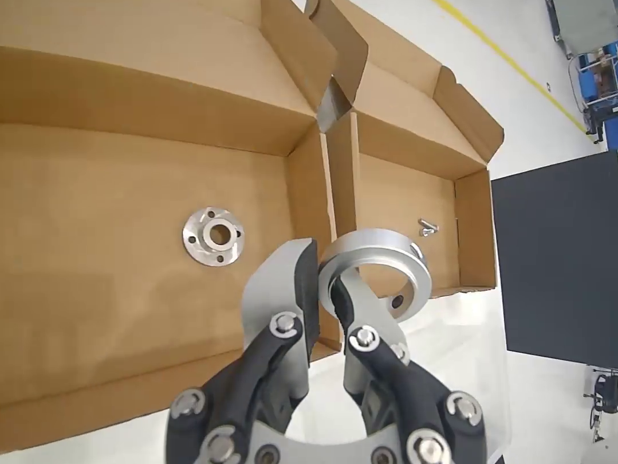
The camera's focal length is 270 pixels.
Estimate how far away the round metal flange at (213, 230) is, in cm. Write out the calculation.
Real span ≈ 5.5 cm
Opposite edges: (213, 207), (213, 266)
Span in the image = 266 − 207 = 59 px
Distance from the camera = focal length × real span / span in the image = 270 × 5.5 / 59 = 25.2 cm
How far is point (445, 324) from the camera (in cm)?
48.6
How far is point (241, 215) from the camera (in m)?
0.277
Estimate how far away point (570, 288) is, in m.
0.952
